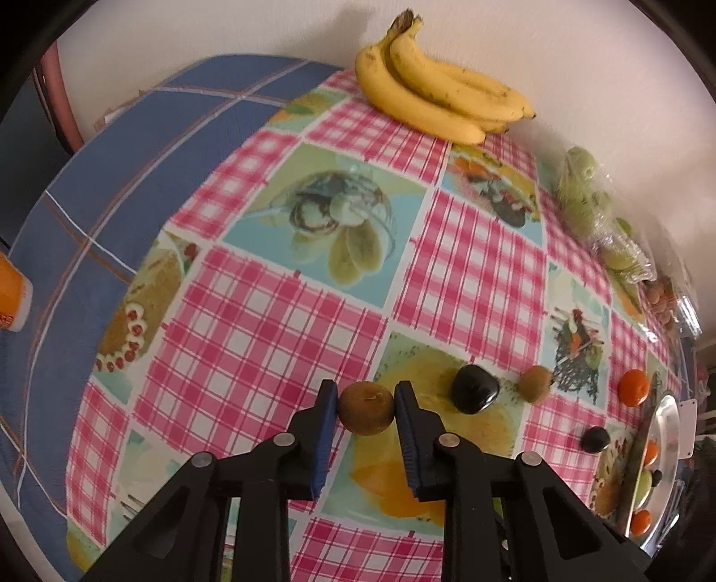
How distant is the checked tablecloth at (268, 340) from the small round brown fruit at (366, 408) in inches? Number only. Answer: 2.8
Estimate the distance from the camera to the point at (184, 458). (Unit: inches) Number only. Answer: 4.5
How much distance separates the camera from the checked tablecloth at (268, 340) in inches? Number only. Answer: 5.8
